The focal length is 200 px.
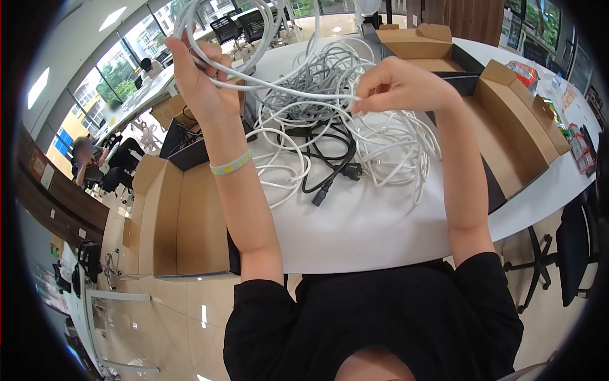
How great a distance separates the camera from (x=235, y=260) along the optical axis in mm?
278

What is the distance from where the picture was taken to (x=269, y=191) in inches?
15.89

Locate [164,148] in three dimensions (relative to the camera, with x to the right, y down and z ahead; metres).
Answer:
(-0.471, -0.089, 0.477)

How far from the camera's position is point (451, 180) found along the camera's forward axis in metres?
0.229

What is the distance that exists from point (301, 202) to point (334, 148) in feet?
0.458

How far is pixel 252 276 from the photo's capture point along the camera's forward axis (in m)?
0.259

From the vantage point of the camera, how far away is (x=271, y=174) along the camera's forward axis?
0.425m

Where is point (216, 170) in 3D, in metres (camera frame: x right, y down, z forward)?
(-0.116, -0.007, 0.212)

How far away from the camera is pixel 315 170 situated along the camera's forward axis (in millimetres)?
410

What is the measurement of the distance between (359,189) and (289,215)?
144 mm

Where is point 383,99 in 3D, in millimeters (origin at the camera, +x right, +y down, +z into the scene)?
(70, -78, 178)

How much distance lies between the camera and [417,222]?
0.994ft

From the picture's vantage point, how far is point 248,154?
0.757ft

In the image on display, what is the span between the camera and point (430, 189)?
334mm

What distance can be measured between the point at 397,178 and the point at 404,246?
13.8 centimetres
